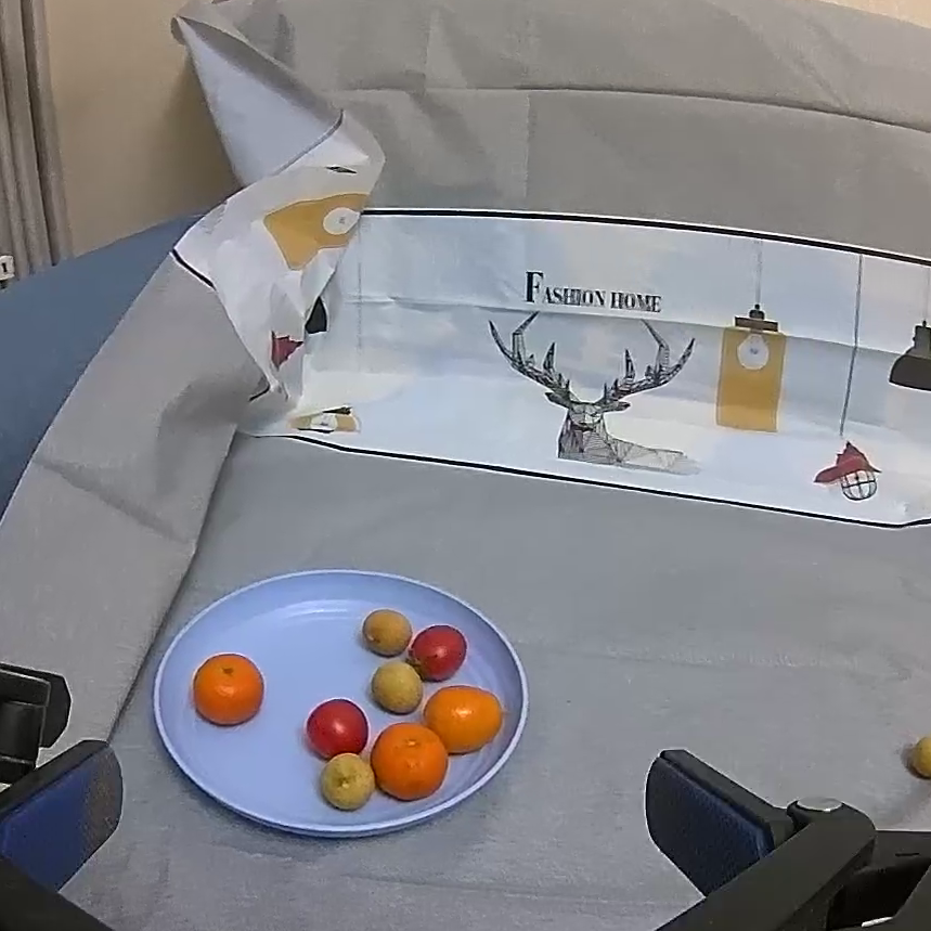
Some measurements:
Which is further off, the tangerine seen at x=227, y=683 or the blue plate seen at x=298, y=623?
the blue plate
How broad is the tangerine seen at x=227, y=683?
3.7 cm
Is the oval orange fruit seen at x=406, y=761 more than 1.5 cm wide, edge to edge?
yep
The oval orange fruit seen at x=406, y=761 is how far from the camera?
36.8 cm
